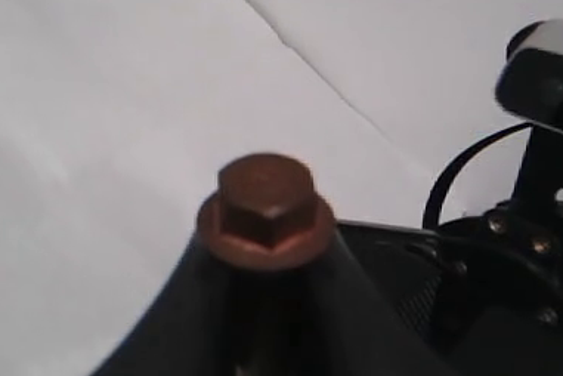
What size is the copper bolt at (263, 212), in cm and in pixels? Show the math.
Real size ≈ 1.9 cm
Endpoints: (200, 212), (331, 212)
Size in pixels = 331 - 200 = 131 px
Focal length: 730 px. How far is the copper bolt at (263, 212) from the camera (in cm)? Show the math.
Depth = focal length · real size / size in pixels = 730 · 1.9 / 131 = 10.6 cm
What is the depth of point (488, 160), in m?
0.715
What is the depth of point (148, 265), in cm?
50.2
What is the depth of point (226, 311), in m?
0.094
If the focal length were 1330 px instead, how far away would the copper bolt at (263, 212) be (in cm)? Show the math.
Depth = focal length · real size / size in pixels = 1330 · 1.9 / 131 = 19.3 cm
